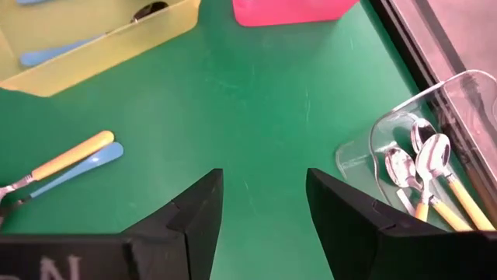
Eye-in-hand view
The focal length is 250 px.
[request] What depth does the camera see the orange-handled spoons at x=425, y=198 at in mm? A rough figure will do. Answer in JSON.
[reply] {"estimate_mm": 329}
[request] Looking at the image, how far left or right of the fingertips is the orange-handled spoons at x=425, y=198 in mm? A rough figure will do. Answer in JSON. Use signs: + is right.
[reply] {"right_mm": 224}
[request] Quick one: in the hand's frame, is the orange-handled spoons at x=425, y=198 up or down from the tool line, and how far in mm? A rough figure will do. Answer in JSON. Count down as positive.
[reply] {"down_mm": 135}
